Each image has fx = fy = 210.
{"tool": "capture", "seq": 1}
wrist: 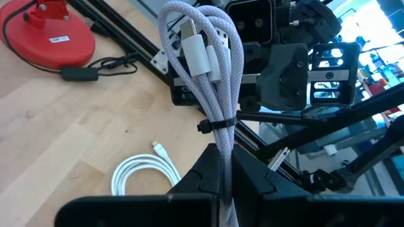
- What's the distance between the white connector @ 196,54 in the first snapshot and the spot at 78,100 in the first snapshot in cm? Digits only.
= 36.7
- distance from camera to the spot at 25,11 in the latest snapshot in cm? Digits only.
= 34.8
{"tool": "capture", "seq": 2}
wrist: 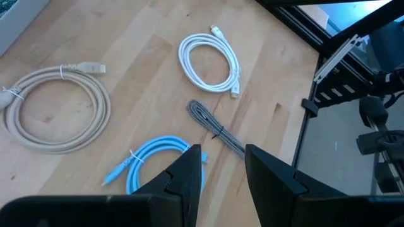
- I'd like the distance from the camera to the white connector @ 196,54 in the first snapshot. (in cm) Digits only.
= 9.1
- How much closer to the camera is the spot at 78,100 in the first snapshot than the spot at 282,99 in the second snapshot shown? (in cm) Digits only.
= 14.6
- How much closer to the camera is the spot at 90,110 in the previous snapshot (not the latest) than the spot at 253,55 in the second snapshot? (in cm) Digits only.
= 13.4
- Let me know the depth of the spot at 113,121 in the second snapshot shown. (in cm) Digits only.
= 35.4
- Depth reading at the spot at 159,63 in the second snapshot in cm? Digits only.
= 41.3
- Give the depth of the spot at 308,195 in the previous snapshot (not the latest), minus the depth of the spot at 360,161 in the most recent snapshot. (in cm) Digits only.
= -188.1
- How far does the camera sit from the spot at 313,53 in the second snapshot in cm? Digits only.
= 61.8
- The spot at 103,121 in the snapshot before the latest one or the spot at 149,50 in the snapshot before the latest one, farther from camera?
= spot at 149,50 in the snapshot before the latest one
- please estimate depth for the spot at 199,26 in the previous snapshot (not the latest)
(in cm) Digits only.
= 8.8
